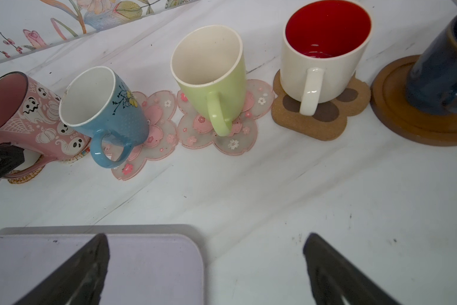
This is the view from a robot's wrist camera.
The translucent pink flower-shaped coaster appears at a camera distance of 32.0 cm.
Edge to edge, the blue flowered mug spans 7.3 cm.
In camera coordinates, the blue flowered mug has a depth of 22.7 cm.
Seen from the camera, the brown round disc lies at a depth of 22.1 cm.
